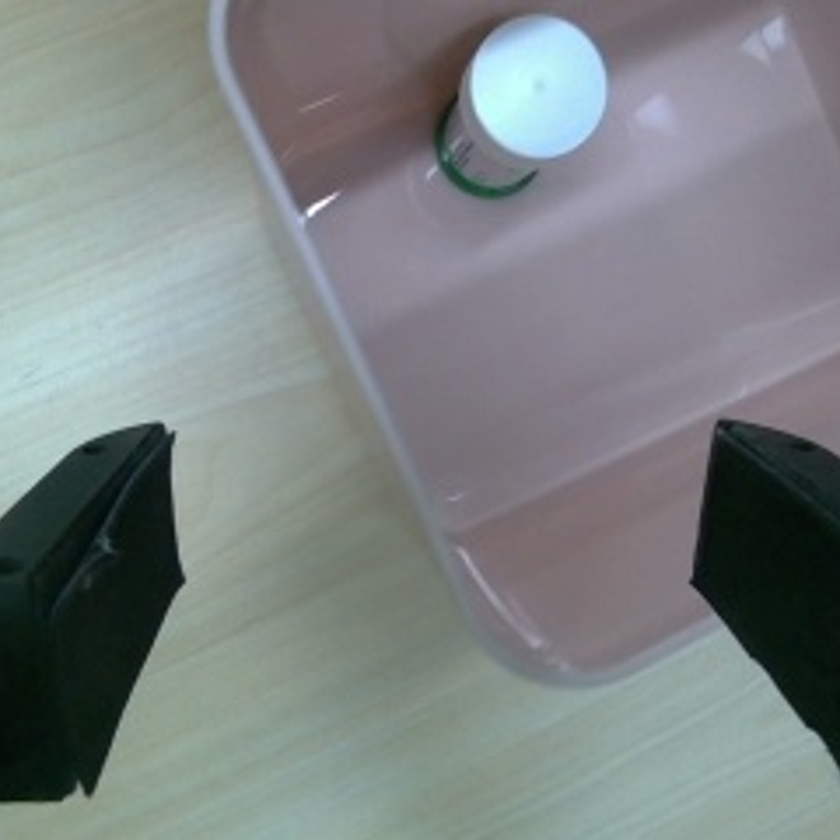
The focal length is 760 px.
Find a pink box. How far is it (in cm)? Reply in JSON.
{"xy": [600, 383], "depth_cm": 27.5}
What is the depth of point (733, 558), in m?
0.09
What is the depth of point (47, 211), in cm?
25.4
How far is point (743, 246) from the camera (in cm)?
27.9
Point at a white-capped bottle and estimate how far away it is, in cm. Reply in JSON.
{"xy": [523, 96], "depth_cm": 21.3}
